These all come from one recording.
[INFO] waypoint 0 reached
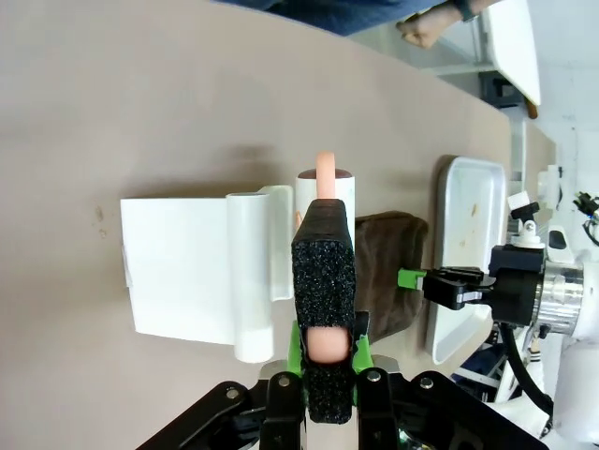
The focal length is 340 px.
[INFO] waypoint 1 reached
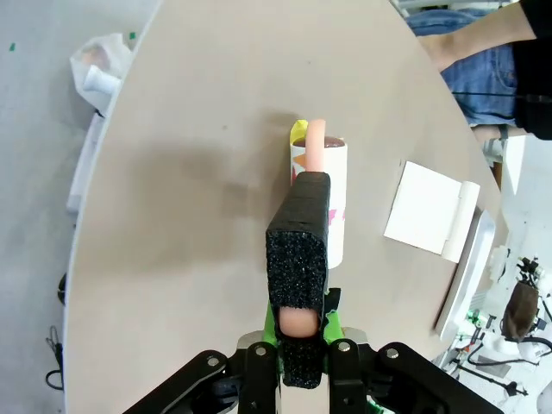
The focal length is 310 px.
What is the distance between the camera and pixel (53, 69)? approximately 28.3 inches
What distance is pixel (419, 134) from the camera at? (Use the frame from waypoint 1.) approximately 15.6 inches
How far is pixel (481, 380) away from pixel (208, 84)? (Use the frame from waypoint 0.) approximately 90.4 inches
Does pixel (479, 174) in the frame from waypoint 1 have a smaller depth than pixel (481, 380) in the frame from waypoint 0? yep
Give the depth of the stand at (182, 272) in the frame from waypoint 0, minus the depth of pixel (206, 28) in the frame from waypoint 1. 1.3 inches
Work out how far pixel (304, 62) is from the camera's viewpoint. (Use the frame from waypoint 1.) approximately 9.5 inches
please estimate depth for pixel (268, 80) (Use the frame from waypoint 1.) approximately 8.9 inches
